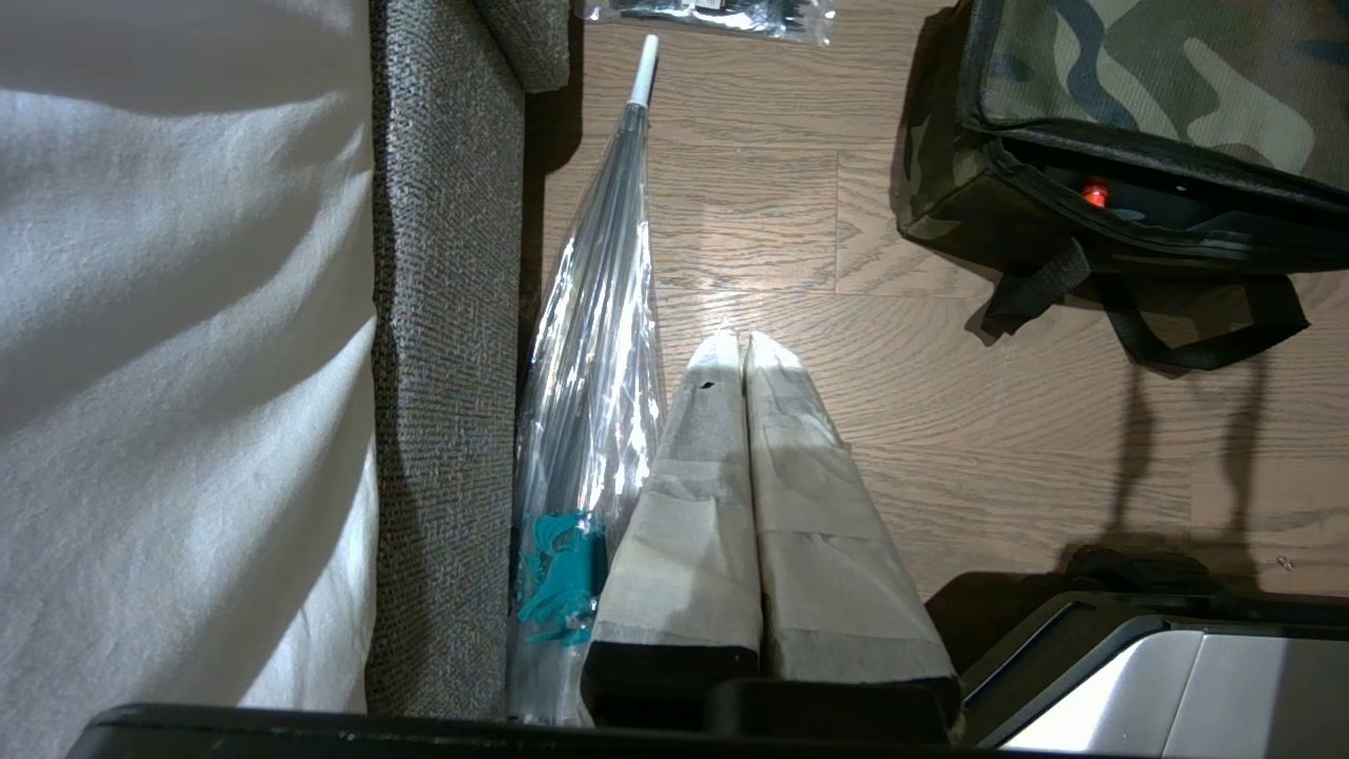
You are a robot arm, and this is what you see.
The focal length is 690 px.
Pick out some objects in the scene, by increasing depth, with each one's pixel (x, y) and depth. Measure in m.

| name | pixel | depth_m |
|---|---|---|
| white mattress | [188, 504] | 0.183 |
| grey fabric bed frame | [452, 79] | 0.354 |
| camouflage bag | [1115, 149] | 0.431 |
| clear plastic umbrella | [589, 410] | 0.560 |

